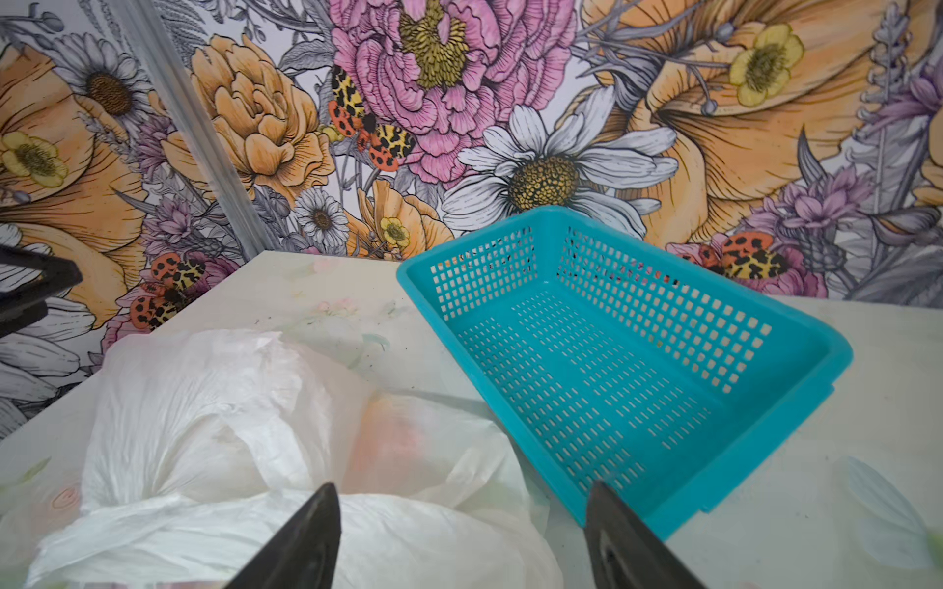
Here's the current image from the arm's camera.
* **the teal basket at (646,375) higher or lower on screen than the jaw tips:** Higher.
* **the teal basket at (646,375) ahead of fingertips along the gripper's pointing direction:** 9.4 inches.
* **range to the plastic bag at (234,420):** 8.5 inches.
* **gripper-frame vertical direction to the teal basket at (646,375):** Down.
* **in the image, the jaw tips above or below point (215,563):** Above.
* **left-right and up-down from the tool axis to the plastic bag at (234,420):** 5.8 inches to the left, 2.7 inches down.
